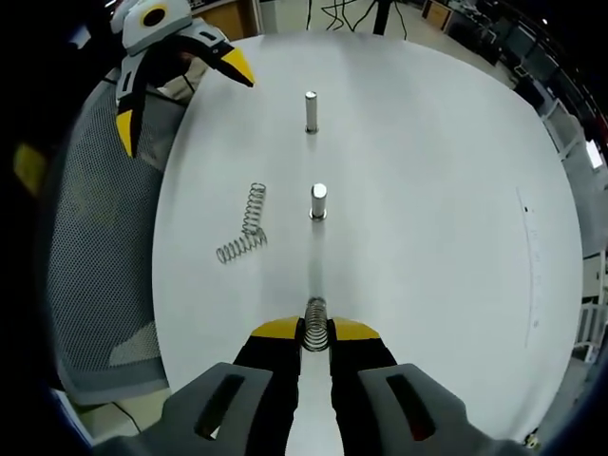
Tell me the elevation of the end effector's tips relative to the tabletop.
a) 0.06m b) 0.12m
a
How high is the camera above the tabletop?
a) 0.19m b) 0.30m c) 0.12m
a
